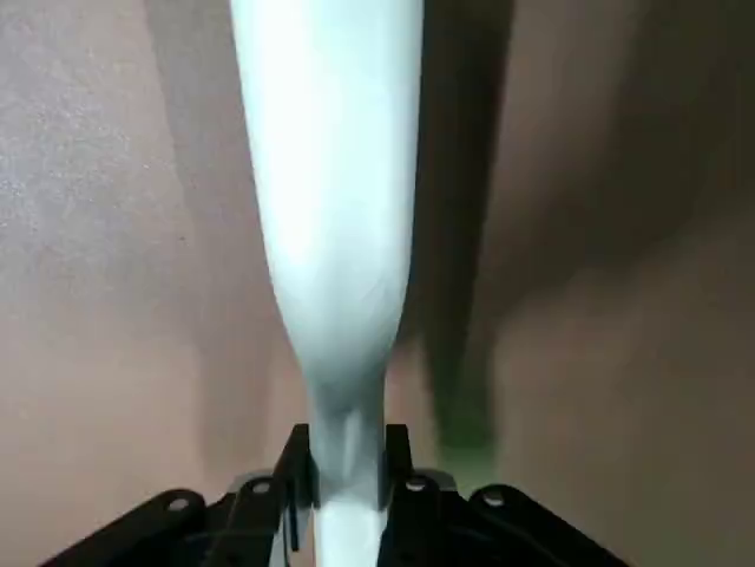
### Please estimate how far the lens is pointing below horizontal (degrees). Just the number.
62

